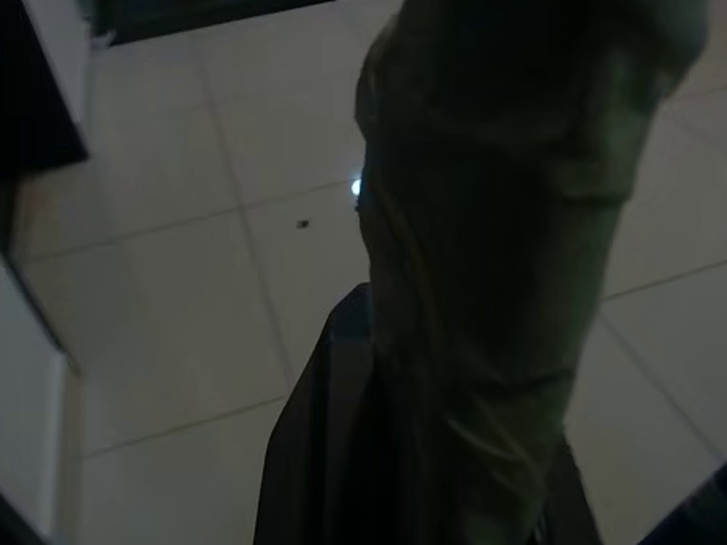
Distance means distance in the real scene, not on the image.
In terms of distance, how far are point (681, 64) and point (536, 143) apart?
0.013 m

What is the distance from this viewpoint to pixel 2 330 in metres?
0.793

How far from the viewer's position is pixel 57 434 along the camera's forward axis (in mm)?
852

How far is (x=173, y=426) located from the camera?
924 mm

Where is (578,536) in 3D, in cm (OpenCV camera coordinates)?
(2.4, 2.9, 7.2)

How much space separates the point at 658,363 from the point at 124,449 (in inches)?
30.76

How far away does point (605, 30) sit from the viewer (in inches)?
1.90

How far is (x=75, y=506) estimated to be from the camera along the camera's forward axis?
841 mm

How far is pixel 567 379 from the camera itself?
0.210 ft

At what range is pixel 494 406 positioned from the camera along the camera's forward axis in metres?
0.064

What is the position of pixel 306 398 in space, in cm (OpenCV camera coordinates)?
(-0.7, 1.5, 8.1)

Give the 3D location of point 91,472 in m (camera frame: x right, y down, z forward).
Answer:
(-0.370, 0.272, 0.885)

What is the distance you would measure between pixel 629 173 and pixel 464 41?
0.018 metres

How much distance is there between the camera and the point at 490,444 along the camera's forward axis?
65 mm

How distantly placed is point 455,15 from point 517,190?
1.6 centimetres

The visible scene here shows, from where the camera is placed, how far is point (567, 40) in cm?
4.9

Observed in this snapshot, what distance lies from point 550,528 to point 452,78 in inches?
1.95
